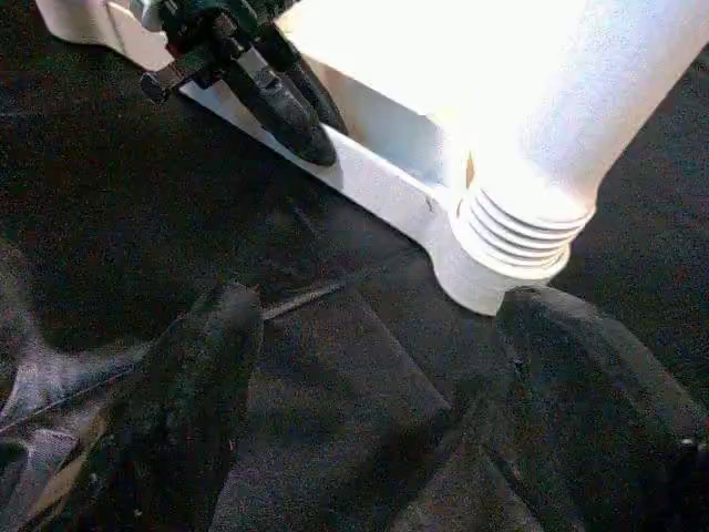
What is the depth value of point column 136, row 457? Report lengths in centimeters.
5.9 cm
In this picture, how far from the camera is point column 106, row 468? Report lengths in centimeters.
5.6 cm
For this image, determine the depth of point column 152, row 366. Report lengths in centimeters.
7.4 cm
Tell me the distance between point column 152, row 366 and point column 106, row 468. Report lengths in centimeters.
2.0 cm
